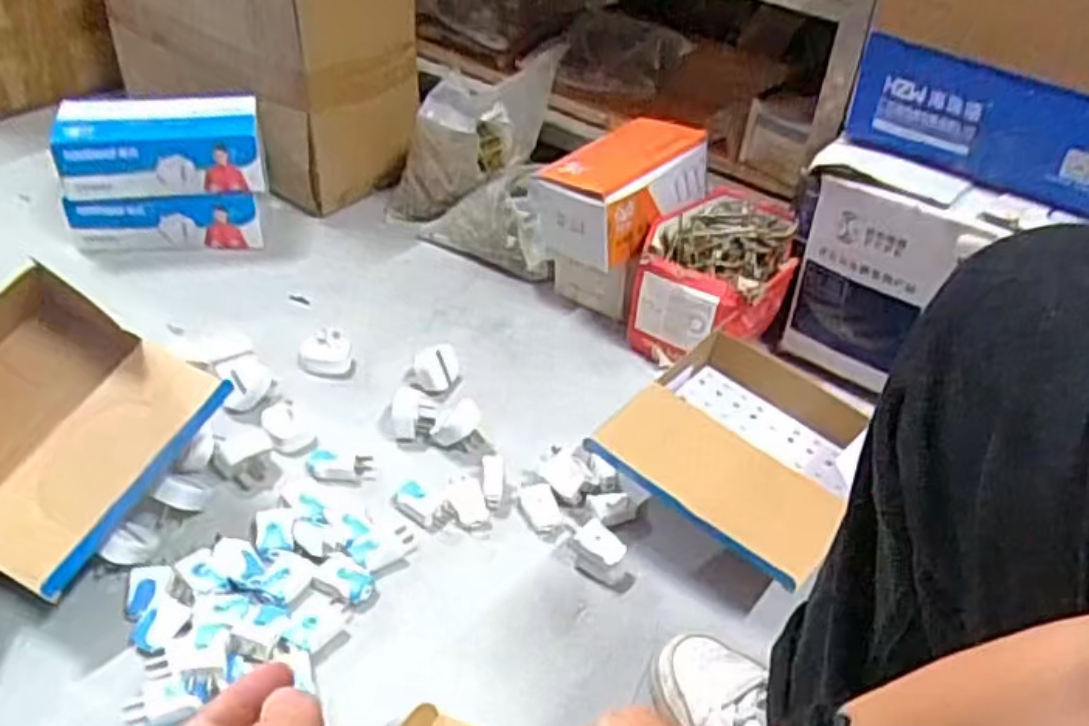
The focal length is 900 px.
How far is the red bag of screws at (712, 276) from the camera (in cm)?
99.6
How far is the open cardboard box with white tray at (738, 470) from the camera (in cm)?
83.9
